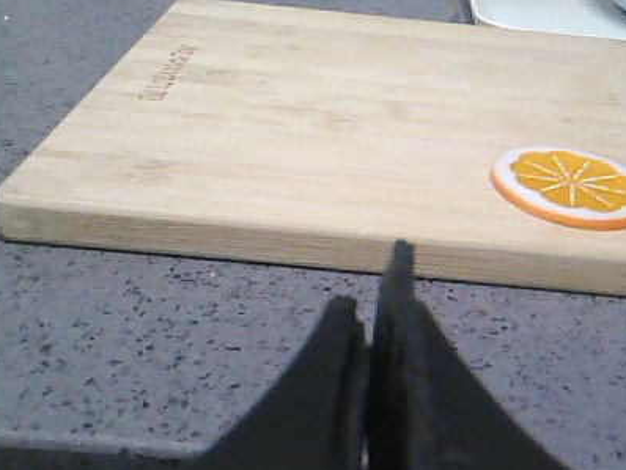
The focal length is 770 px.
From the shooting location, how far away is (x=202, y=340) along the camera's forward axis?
22.6cm

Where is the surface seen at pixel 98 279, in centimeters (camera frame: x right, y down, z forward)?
(-6.6, 1.3, 24.9)

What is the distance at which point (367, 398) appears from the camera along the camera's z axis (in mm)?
118

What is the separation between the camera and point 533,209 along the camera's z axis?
0.260m

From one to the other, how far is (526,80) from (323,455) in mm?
328

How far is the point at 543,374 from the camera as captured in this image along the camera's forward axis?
0.219m

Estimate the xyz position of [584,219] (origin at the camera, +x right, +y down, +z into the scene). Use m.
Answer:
(0.091, -0.005, 0.253)

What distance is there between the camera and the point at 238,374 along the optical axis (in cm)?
21.5

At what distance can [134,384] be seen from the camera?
8.30 inches

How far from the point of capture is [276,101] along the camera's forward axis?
0.333 m

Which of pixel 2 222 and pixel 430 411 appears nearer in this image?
pixel 430 411

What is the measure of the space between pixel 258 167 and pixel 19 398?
4.46 inches

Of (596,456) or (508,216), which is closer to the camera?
(596,456)

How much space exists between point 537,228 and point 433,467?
0.630ft

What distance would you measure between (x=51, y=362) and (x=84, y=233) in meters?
0.054

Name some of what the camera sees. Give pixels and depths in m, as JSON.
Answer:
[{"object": "cutting board", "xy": [351, 137], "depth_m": 0.307}]

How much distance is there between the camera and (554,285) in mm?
251

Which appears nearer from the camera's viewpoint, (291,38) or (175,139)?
(175,139)
